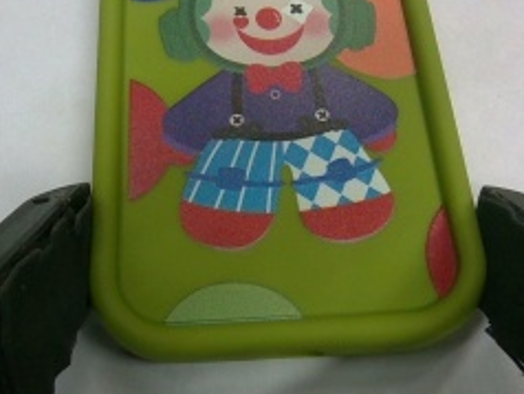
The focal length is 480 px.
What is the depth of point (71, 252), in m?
0.08
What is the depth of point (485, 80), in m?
0.12
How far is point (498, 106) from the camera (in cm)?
11.4
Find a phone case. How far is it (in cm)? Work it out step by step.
Location: (287, 245)
Opposite edges: (95, 147), (459, 147)
Size in pixels = 459 - 95 = 364 px
Real size ≈ 7.3 cm
Distance = focal length * real size / size in pixels = 480 * 7.3 / 364 = 9.6 cm
